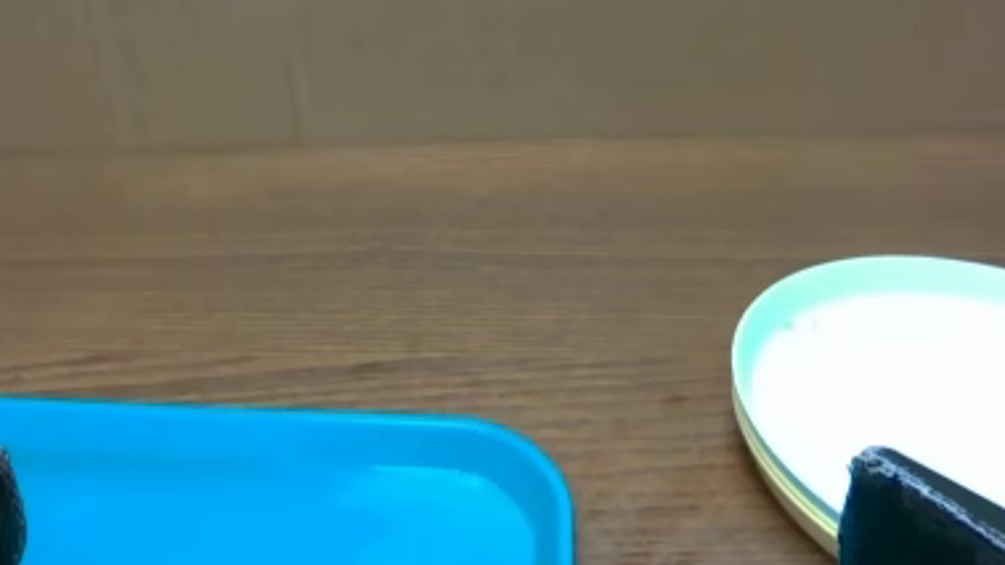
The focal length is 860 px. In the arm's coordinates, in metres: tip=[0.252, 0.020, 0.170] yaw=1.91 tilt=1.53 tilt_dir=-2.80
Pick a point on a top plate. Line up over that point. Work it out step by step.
Top plate: pixel (950, 362)
Spot straight below the gripper: below the picture
Offset right in the picture ≈ 0.211 m
Offset up in the picture ≈ 0.228 m
Picture right, in the arm's axes = (cos(yaw), sin(yaw)) = (cos(1.91), sin(1.91)) = (-0.333, 0.943)
Picture up, in the arm's axes = (-sin(yaw), cos(yaw)) = (-0.943, -0.333)
Move = offset right · picture right + offset up · picture up = 0.211 · (-0.333, 0.943) + 0.228 · (-0.943, -0.333) = (-0.285, 0.123) m
Goal = tip + move = (0.252, 0.020) + (-0.285, 0.123) = (-0.033, 0.143) m
Length of the move = √((-0.285)² + 0.123²) = 0.310 m
Lined up before the move (within 0.02 m)? 0.310 ≥ 0.02, so no
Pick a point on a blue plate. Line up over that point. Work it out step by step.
Blue plate: pixel (250, 529)
Spot straight below the gripper: below the picture
Offset right in the picture ≈ -0.081 m
Offset up in the picture ≈ 0.158 m
Picture right, in the arm's axes = (cos(yaw), sin(yaw)) = (cos(1.91), sin(1.91)) = (-0.333, 0.943)
Picture up, in the arm's axes = (-sin(yaw), cos(yaw)) = (-0.943, -0.333)
Move = offset right · picture right + offset up · picture up = -0.081 · (-0.333, 0.943) + 0.158 · (-0.943, -0.333) = (-0.122, -0.129) m
Goal = tip + move = (0.252, 0.020) + (-0.122, -0.129) = (0.130, -0.109) m
Length of the move = √((-0.122)² + (-0.129)²) = 0.178 m
Lined up before the move (within 0.02 m)? 0.178 ≥ 0.02, so no
